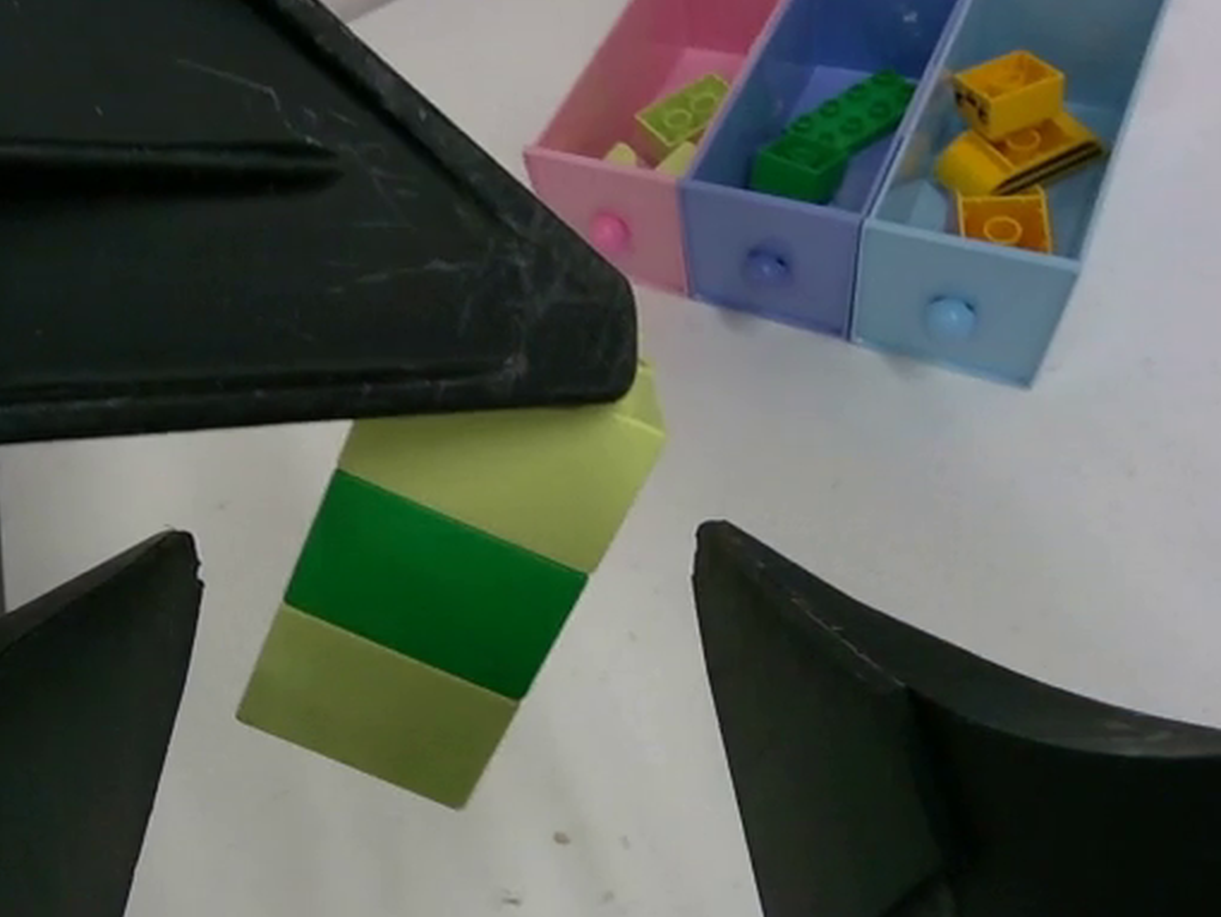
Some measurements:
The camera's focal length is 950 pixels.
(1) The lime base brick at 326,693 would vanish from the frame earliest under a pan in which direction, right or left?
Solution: Right.
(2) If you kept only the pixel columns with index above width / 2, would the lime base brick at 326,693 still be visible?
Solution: No.
